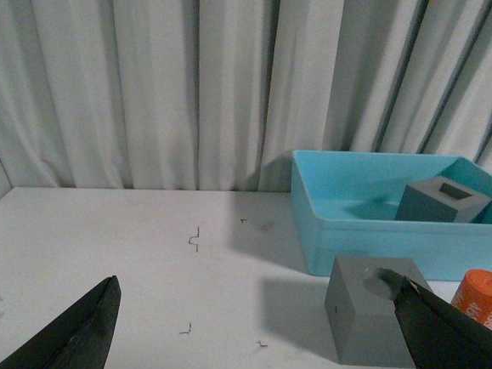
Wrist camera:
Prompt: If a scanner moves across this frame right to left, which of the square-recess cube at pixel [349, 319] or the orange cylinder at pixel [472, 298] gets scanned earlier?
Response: the orange cylinder

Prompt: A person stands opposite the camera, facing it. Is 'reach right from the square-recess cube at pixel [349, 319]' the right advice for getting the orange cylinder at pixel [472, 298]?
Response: no

